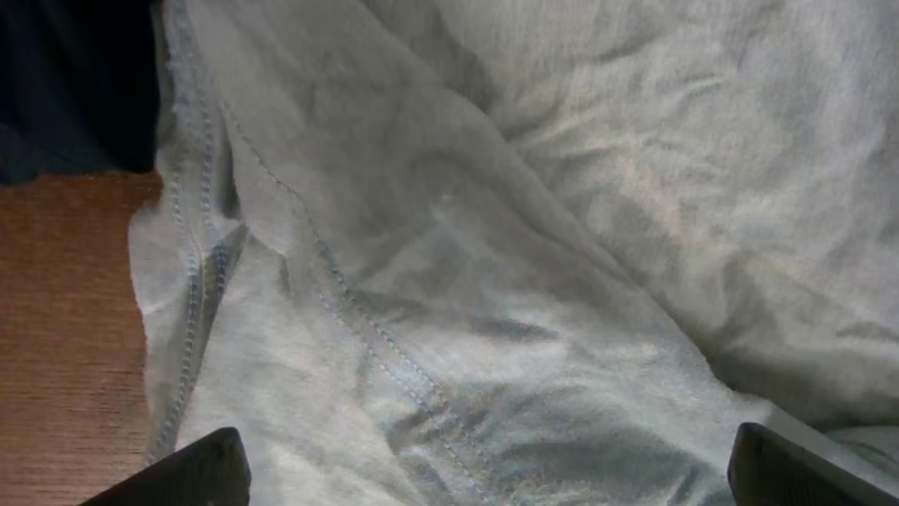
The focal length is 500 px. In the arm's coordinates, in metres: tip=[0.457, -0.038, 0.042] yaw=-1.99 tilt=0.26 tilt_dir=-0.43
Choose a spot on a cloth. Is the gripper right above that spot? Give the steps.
Cloth: pixel (550, 234)
Where the gripper would land: (489, 382)
Gap right in the image ≈ 0.014 m
Gap up in the image ≈ 0.039 m
Image right, in the arm's axes = (cos(yaw), sin(yaw)) = (cos(-1.99), sin(-1.99)) = (-0.407, -0.913)
Image up, in the arm's axes = (-sin(yaw), cos(yaw)) = (0.913, -0.407)
Move = gap right × image right + gap up × image up = 0.014 × (-0.407, -0.913) + 0.039 × (0.913, -0.407) = (0.030, -0.029) m
Goal = tip + move = (0.457, -0.038) + (0.030, -0.029) = (0.487, -0.067) m
Length of the move = √(0.030² + (-0.029)²) = 0.042 m
Lined up (within 0.02 m)? 0.042 ≥ 0.02, so no
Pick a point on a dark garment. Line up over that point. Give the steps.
Dark garment: pixel (80, 100)
Where the gripper would land: (489, 382)
Gap right in the image ≈ -0.085 m
Gap up in the image ≈ 0.067 m
Image right, in the arm's axes = (cos(yaw), sin(yaw)) = (cos(-1.99), sin(-1.99)) = (-0.407, -0.913)
Image up, in the arm's axes = (-sin(yaw), cos(yaw)) = (0.913, -0.407)
Move = gap right × image right + gap up × image up = -0.085 × (-0.407, -0.913) + 0.067 × (0.913, -0.407) = (0.096, 0.050) m
Goal = tip + move = (0.457, -0.038) + (0.096, 0.050) = (0.553, 0.012) m
Length of the move = √(0.096² + 0.050²) = 0.108 m
Lined up before moving (within 0.02 m)? 0.108 ≥ 0.02, so no
